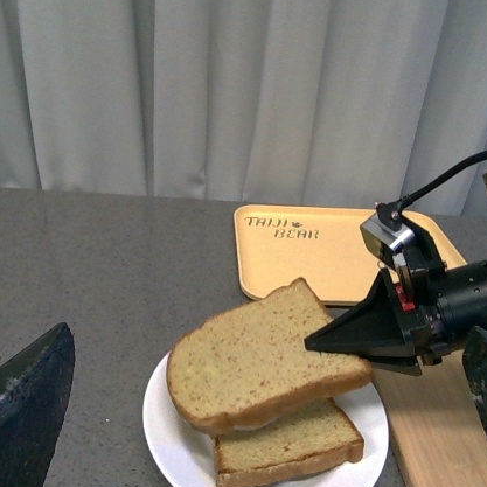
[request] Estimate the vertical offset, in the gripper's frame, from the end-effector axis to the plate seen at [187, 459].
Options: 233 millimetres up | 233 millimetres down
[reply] 233 millimetres down
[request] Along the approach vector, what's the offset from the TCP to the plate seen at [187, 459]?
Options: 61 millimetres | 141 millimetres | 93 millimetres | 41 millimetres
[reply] 141 millimetres
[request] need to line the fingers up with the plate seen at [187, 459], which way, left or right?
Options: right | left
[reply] left
